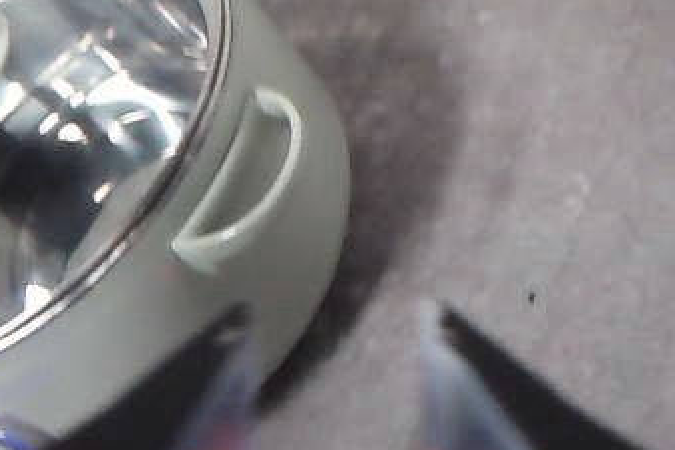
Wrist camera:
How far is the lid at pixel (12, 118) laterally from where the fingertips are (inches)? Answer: left: 6.8 in
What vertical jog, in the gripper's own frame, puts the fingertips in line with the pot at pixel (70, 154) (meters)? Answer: down: 0.112 m
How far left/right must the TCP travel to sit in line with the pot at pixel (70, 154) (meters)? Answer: left: 0.151 m
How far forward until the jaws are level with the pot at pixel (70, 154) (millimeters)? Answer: 355 mm
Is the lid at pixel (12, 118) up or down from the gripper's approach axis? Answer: down
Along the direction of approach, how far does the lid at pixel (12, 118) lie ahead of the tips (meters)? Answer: 0.339 m
